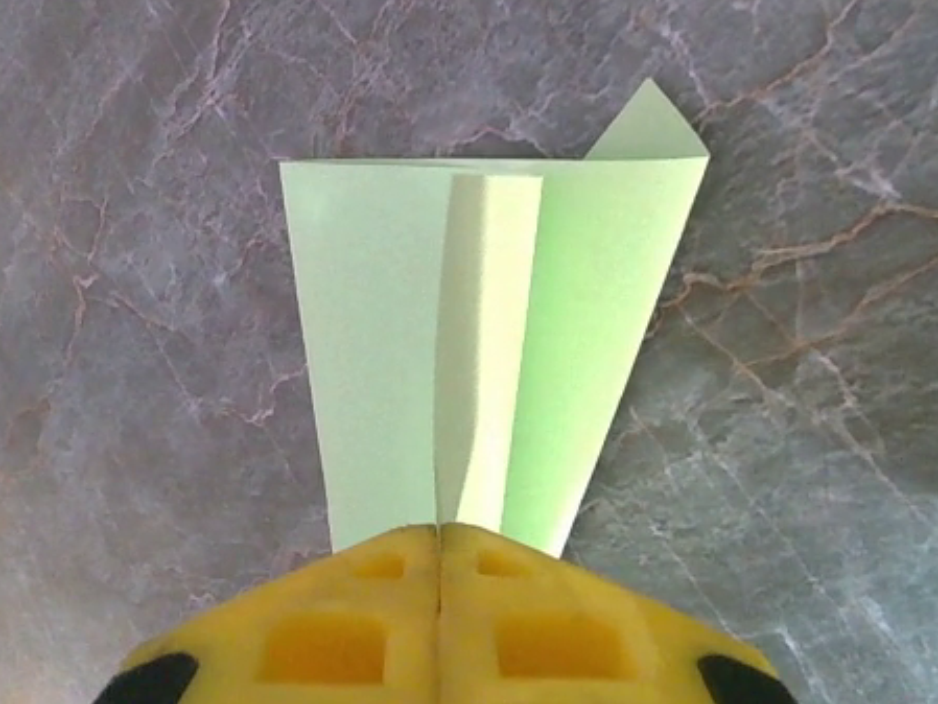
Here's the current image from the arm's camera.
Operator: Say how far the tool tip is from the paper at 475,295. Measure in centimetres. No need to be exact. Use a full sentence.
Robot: The paper at 475,295 is located 4 centimetres from the end effector's fingertips.
